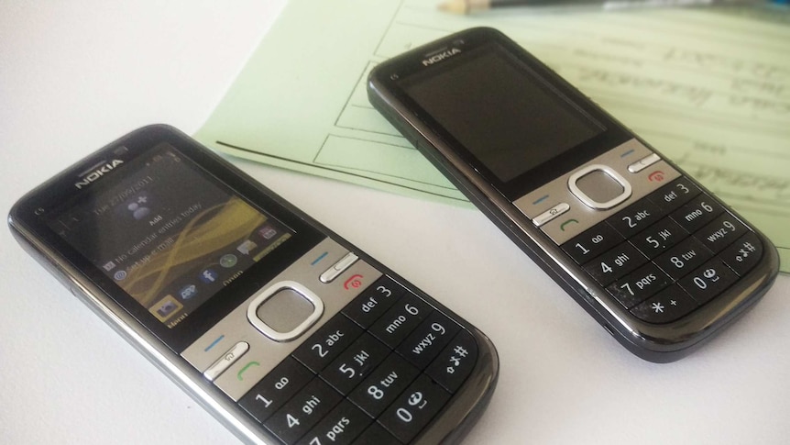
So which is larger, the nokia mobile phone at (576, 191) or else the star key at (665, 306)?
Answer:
It'd be the nokia mobile phone.
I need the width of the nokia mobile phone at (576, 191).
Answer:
Somewhere near 3.9 cm.
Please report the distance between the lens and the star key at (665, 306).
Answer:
Its depth is about 24.4 cm.
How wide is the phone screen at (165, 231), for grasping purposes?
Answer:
3.8 cm, roughly.
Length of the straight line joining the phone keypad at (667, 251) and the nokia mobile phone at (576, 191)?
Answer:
roughly 2.7 cm
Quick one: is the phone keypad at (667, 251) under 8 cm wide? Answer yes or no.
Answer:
yes
